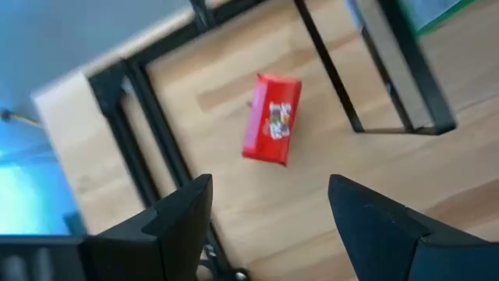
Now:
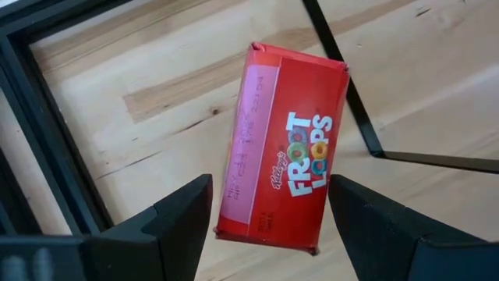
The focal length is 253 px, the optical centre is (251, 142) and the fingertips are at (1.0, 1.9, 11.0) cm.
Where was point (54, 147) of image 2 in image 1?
[160, 126]
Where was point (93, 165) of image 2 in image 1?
[180, 137]
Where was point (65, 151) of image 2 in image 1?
[165, 129]
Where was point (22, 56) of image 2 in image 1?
[143, 74]
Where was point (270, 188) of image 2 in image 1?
[263, 134]
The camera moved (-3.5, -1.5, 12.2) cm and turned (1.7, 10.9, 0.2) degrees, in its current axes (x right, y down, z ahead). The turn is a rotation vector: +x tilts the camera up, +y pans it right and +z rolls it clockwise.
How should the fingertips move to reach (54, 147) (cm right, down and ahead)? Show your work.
In image 1: (160, 126)
Lens distortion: small
With the camera's turn undone = (160, 126) rotated by (-1.7, -10.9, -0.2) degrees = (101, 133)
Parallax in x = 101 - 54 = 47 px
Pixels from centre = 101 - 251 = -150 px
Depth = (focal length * move right - pixels from centre * move ahead) / parallax = (253 * (-3.5) - (-150) * 12.2) / 47 = (-885.5 - (-1830)) / 47 = 944.5 / 47 = 20.1 cm
Right of the camera = (x - centre x) * depth / focal length = (54 - 251) * 20.1 / 253 = -15.7 cm
Down from the camera = (y - centre y) * depth / focal length = (147 - 142) * 20.1 / 253 = 0.4 cm
Offset = (right, down, depth) - fingertips = (-15.7, 0.4, 20.1) - (1.0, 1.9, 11.0) = (-16.7, -1.5, 9.1) cm
Between the fingers? no
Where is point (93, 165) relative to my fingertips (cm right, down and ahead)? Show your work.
In image 1: (180, 137)
Lens distortion: small
With the camera's turn undone = (180, 137) rotated by (-1.7, -10.9, -0.2) degrees = (124, 145)
Parallax in x = 124 - 93 = 31 px
Pixels from centre = 124 - 251 = -127 px
Depth = (focal length * move right - pixels from centre * move ahead) / parallax = (253 * (-3.5) - (-127) * 12.2) / 31 = (-885.5 - (-1549.4)) / 31 = 663.9 / 31 = 21.4 cm
Right of the camera = (x - centre x) * depth / focal length = (93 - 251) * 21.4 / 253 = -13.4 cm
Down from the camera = (y - centre y) * depth / focal length = (165 - 142) * 21.4 / 253 = 1.9 cm
Offset = (right, down, depth) - fingertips = (-13.4, 1.9, 21.4) - (1.0, 1.9, 11.0) = (-14.4, 0.0, 10.4) cm
Between the fingers? no
